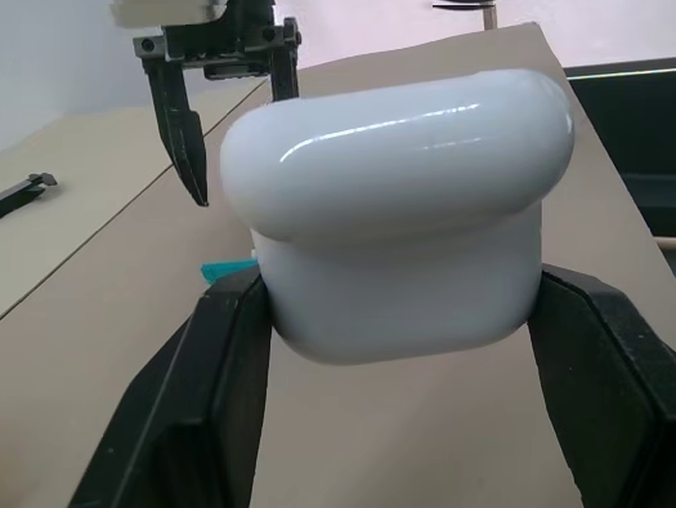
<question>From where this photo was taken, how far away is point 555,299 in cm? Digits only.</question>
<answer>8.3</answer>
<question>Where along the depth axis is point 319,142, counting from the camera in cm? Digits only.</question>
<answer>6.9</answer>
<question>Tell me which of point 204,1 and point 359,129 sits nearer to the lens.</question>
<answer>point 359,129</answer>
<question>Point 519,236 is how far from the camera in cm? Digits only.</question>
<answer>8.1</answer>
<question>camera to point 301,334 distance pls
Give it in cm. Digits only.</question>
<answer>9.0</answer>
